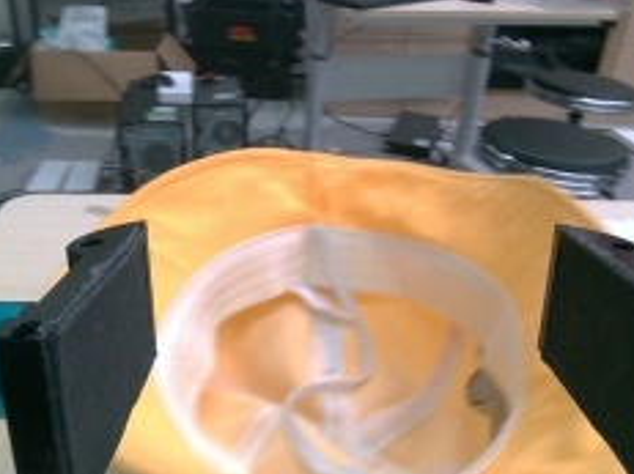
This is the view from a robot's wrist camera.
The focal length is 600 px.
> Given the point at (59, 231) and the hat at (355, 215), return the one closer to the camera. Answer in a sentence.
Weighing the point at (59, 231) against the hat at (355, 215) for camera distance, the nearer is the hat at (355, 215).
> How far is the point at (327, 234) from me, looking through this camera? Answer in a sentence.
The range from the camera to the point at (327, 234) is 31.0 cm.
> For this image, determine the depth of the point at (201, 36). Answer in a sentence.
Relative to the camera, the point at (201, 36) sits at a depth of 272.4 cm.
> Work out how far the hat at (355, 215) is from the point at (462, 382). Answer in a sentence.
Measured in 3D, the distance from the hat at (355, 215) to the point at (462, 382) is 9.8 cm.
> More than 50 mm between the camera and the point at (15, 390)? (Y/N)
Y
